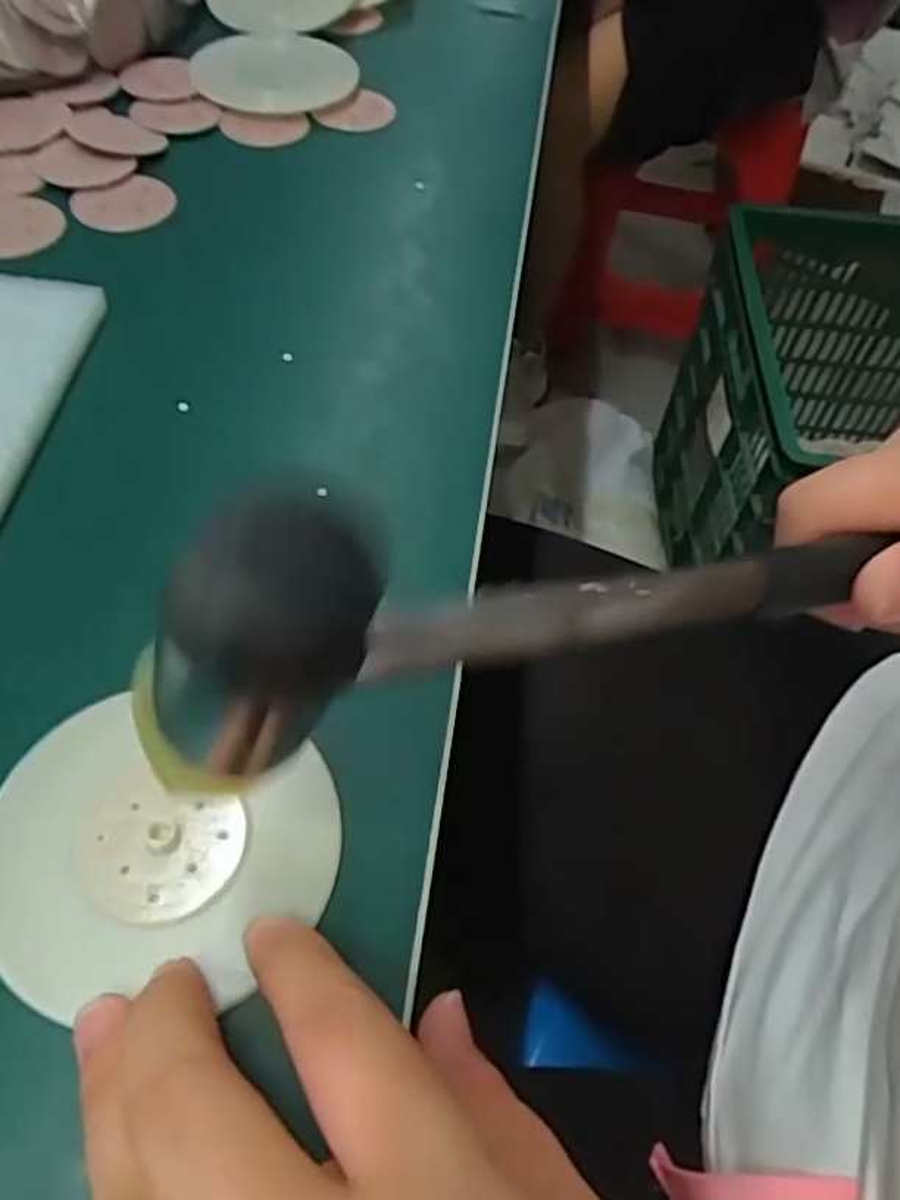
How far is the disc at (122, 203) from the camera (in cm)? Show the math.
Edge pixels: (76, 219), (173, 191)
Real span: about 4.5 cm
Span in the image = sqrt((173 - 76)^2 + (219 - 191)^2) = 101 px
Focal length: about 830 px
Depth = focal length * real span / span in the image = 830 * 4.5 / 101 = 37.0 cm
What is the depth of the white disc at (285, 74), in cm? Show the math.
Edge pixels: (189, 74), (359, 74)
Real span: about 9.2 cm
Span in the image = 359 - 189 = 170 px
Depth = focal length * real span / span in the image = 830 * 9.2 / 170 = 44.9 cm
